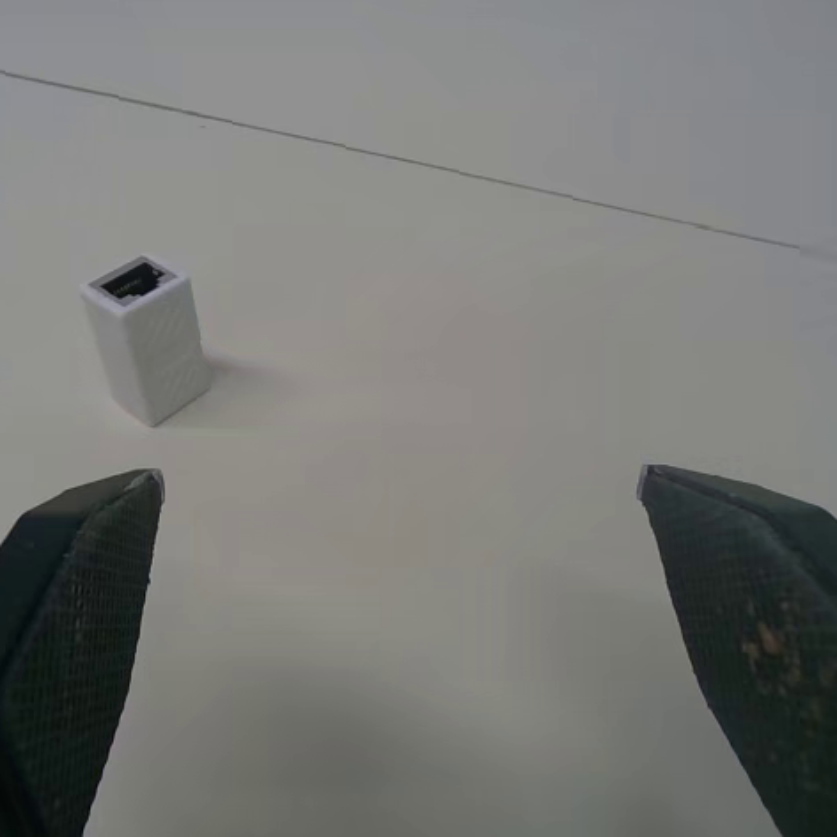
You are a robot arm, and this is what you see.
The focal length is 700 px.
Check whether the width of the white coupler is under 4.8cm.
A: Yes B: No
A: Yes

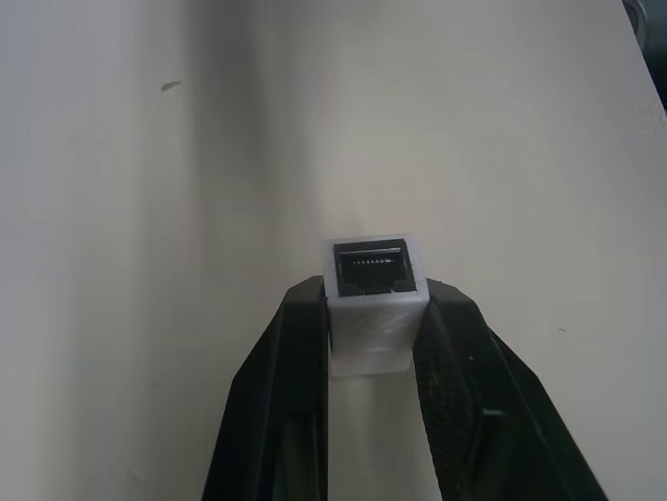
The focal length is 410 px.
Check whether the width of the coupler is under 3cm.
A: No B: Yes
B: Yes

